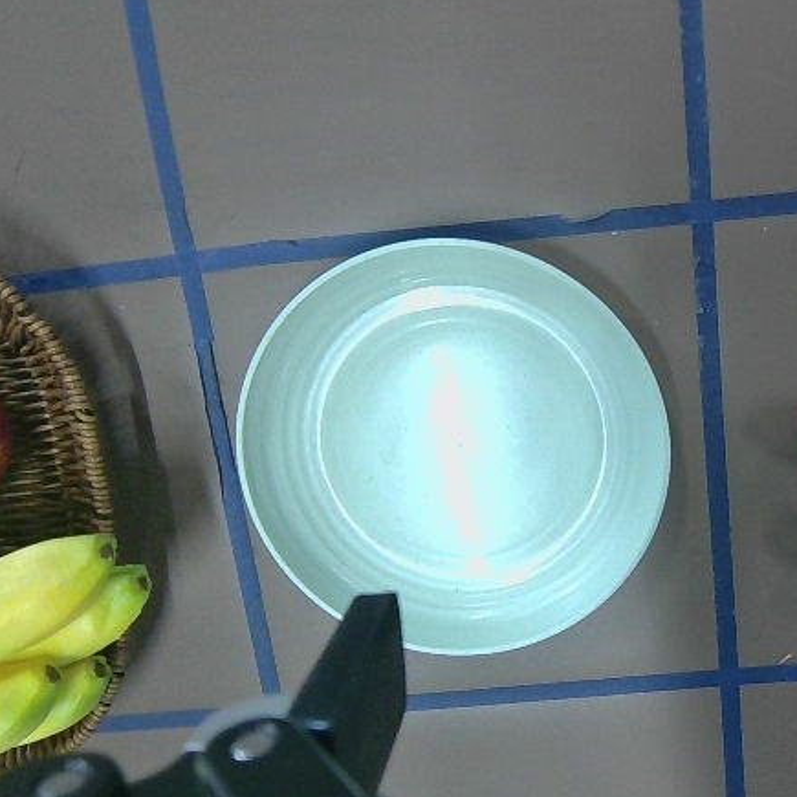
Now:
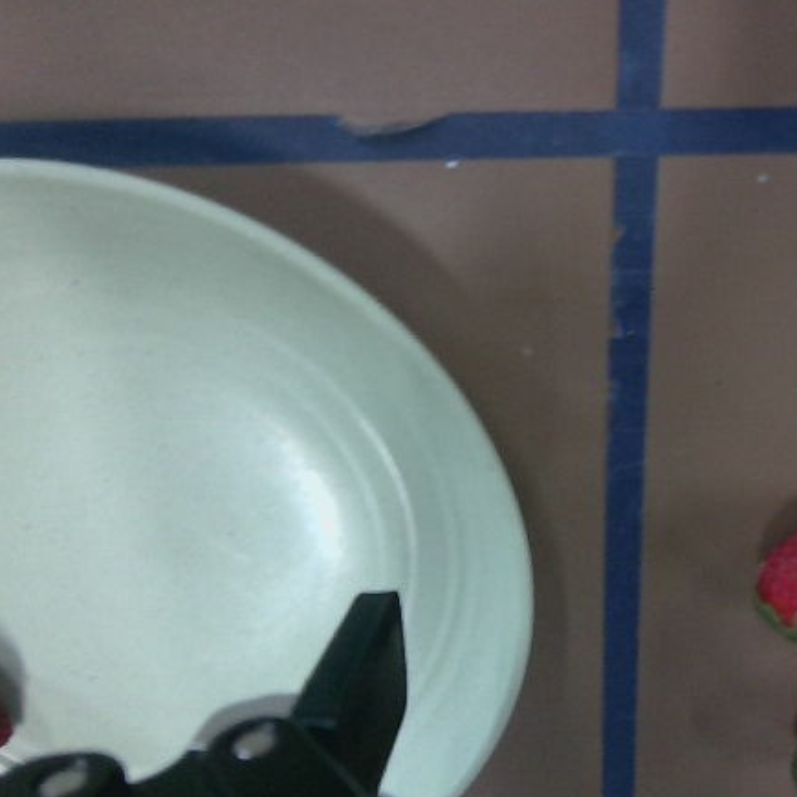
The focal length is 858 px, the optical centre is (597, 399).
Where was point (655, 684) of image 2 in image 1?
[736, 518]
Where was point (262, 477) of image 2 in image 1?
[525, 397]
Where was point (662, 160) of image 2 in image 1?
[715, 223]
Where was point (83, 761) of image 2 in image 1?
on the gripper
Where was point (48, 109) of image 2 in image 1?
[432, 223]
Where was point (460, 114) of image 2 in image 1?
[618, 210]
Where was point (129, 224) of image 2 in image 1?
[475, 269]
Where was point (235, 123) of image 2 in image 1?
[515, 223]
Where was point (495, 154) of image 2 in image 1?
[635, 227]
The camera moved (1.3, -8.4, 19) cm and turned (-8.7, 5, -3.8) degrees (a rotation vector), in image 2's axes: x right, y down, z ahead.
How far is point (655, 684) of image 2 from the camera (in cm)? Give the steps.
Match in image 1: (736, 518)
Lens distortion: small
Without the rotation = (736, 518) rotated by (8.7, -5, 3.8) degrees = (655, 393)
Shift in y = 393 - 684 = -291 px
Pixels from centre = 393 - 399 = -6 px
Depth = (focal length * move down - pixels from centre * move ahead) / shift = (858 * (-8.4) - (-6) * 19) / (-291) = (-7207.2 - (-114)) / (-291) = -7093.2 / (-291) = 24.4 cm
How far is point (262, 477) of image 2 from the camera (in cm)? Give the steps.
Match in image 1: (525, 397)
Lens distortion: small
Without the rotation = (525, 397) rotated by (8.7, -5, 3.8) degrees = (452, 257)
Shift in y = 257 - 477 = -220 px
Pixels from centre = 257 - 399 = -142 px
Depth = (focal length * move down - pixels from centre * move ahead) / shift = (858 * (-8.4) - (-142) * 19) / (-220) = (-7207.2 - (-2698)) / (-220) = -4509.2 / (-220) = 20.5 cm
